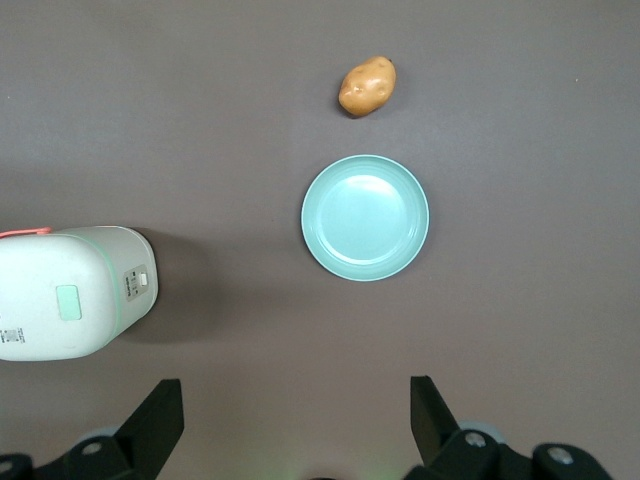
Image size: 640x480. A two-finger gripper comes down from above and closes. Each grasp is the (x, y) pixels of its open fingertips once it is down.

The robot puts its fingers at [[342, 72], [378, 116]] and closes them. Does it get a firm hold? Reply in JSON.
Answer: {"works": true}

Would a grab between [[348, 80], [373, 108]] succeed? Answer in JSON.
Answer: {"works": false, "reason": "too_narrow"}

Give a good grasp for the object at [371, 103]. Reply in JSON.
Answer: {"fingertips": [[353, 63], [381, 114]]}

